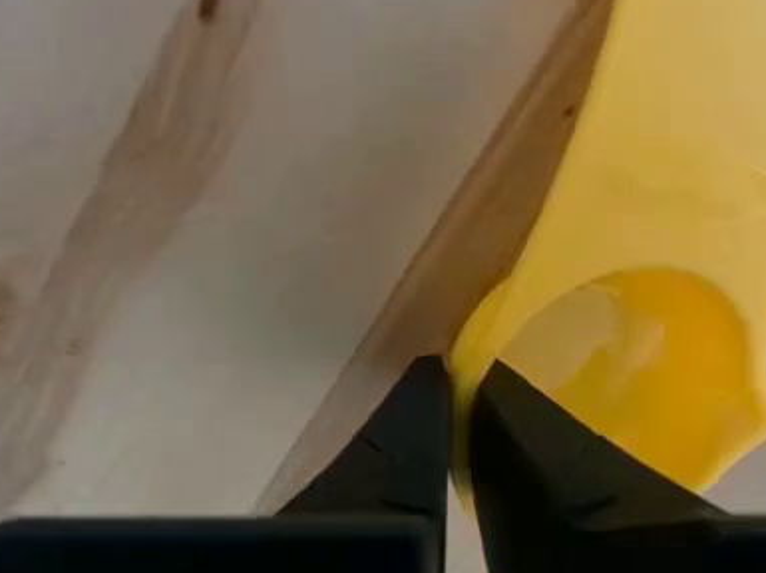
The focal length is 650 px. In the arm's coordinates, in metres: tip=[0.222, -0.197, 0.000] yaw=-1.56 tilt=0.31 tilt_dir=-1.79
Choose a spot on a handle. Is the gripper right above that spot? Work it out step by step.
Handle: at (703, 130)
Where the gripper would land: (443, 379)
Gap right in the image ≈ 0.030 m
Gap up in the image ≈ 0.044 m
Image right, in the arm's axes = (cos(yaw), sin(yaw)) = (cos(-1.56), sin(-1.56)) = (0.011, -1.000)
Image up, in the arm's axes = (-sin(yaw), cos(yaw)) = (1.000, 0.011)
Move = gap right × image right + gap up × image up = 0.030 × (0.011, -1.000) + 0.044 × (1.000, 0.011) = (0.044, -0.030) m
New position = tip + move = (0.222, -0.197) + (0.044, -0.030) = (0.266, -0.227) m
Length of the move = √(0.044² + (-0.030)²) = 0.053 m
Lined up (within 0.02 m)? 0.053 ≥ 0.02, so no
